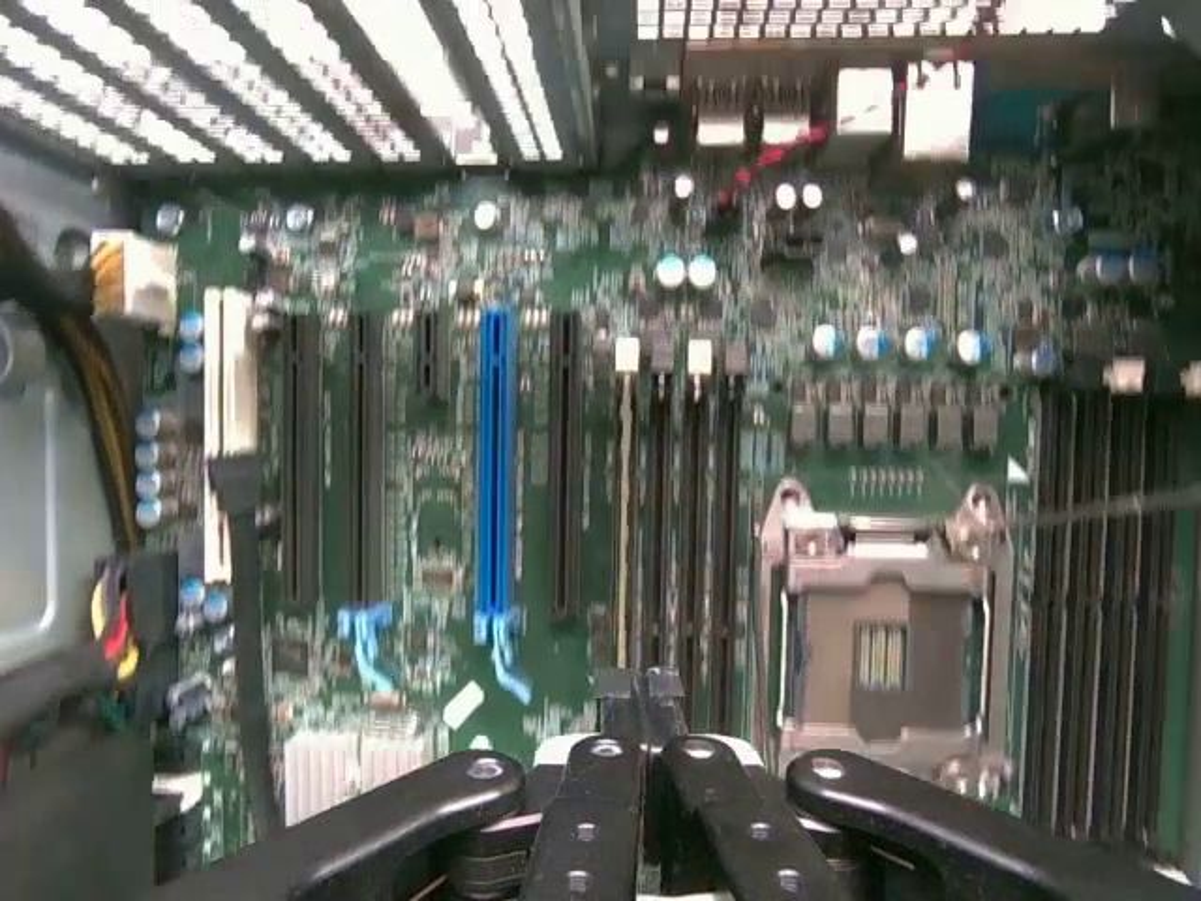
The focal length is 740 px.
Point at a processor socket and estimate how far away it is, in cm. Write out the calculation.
Position in the image: (886, 610)
Edge pixels: (759, 623), (1010, 633)
Span in pixels = √((1010 − 759)² + (633 − 623)²) = 251 px
Actual span ≈ 7.5 cm
Distance = focal length × actual span / span in pixels = 740 × 7.5 / 251 = 22.1 cm
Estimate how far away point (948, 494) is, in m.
0.219
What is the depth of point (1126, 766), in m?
0.217
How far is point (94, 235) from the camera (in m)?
0.209
